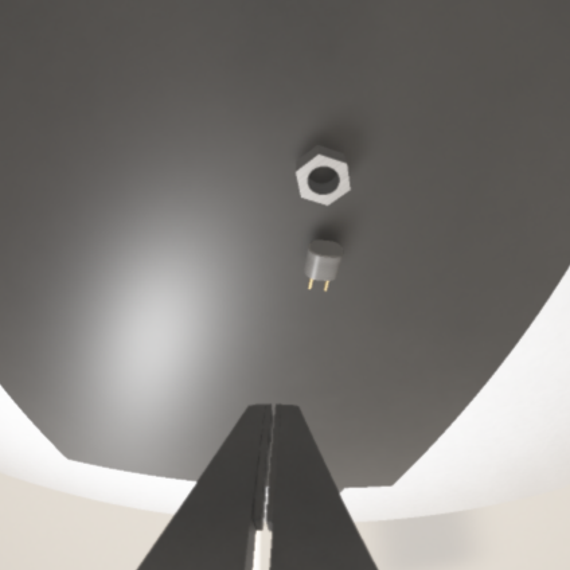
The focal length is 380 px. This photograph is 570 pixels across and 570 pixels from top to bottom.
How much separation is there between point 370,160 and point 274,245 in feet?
0.318

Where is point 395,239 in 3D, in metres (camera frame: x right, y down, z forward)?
(0.085, -0.035, 0.280)

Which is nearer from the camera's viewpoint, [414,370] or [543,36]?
[543,36]

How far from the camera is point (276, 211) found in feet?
0.874

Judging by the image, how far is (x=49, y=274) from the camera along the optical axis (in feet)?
1.021

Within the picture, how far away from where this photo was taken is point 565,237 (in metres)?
0.268

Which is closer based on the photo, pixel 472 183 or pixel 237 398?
pixel 472 183

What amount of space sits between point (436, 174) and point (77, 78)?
25.4 cm

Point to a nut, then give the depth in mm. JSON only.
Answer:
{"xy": [323, 188], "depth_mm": 244}

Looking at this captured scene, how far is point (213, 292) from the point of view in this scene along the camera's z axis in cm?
32.2

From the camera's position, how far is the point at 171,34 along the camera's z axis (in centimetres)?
18.2

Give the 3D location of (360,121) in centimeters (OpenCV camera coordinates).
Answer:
(4.7, -10.3, 21.9)

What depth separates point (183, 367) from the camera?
1.312ft

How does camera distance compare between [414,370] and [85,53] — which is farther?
[414,370]

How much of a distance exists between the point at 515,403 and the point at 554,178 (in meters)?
2.176

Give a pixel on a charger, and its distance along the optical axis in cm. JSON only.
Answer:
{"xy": [323, 261], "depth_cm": 27.0}

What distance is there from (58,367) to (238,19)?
439 mm

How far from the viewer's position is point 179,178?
0.249m

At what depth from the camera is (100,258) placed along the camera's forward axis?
0.298 meters
